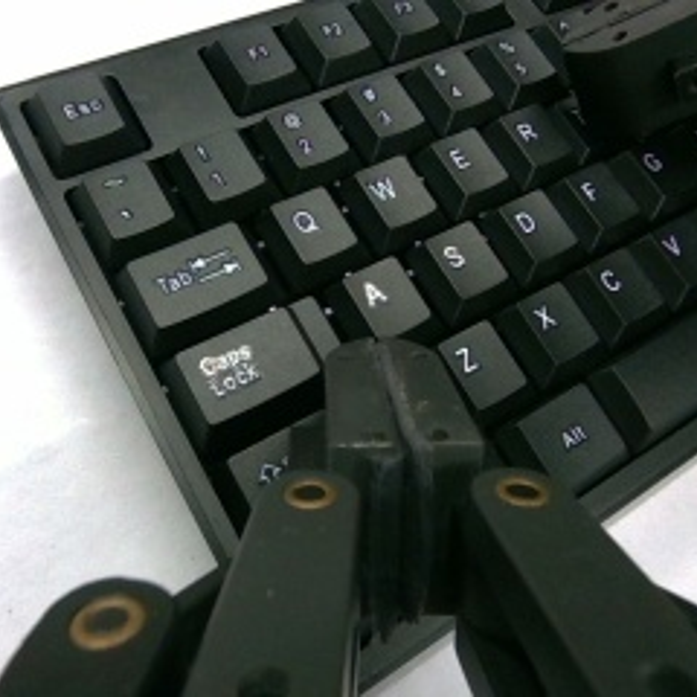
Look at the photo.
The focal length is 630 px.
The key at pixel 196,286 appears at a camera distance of 112 mm.
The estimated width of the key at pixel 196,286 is 24 mm.
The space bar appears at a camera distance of 124 mm.
